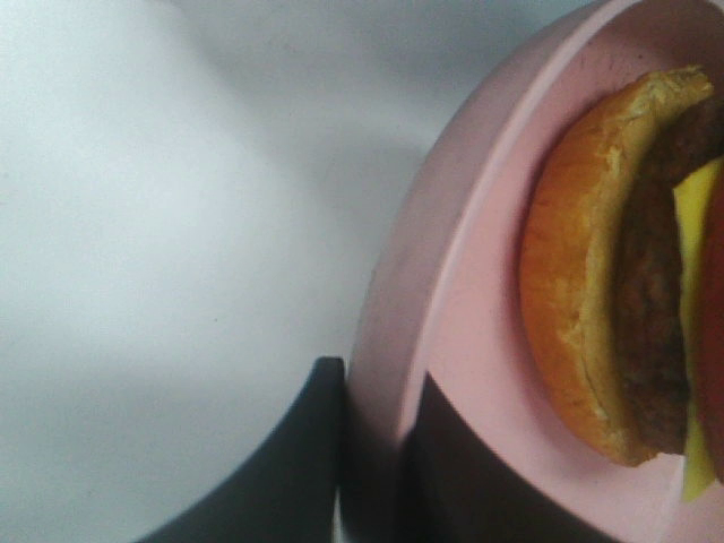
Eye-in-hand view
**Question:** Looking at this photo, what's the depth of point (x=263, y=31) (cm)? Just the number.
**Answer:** 22.7

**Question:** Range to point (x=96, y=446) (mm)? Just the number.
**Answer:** 216

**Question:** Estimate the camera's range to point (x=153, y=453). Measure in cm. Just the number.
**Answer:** 22.9

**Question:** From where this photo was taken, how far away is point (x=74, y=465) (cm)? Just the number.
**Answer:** 21.3

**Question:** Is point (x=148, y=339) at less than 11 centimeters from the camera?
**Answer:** No

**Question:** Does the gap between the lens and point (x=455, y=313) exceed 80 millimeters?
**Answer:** Yes

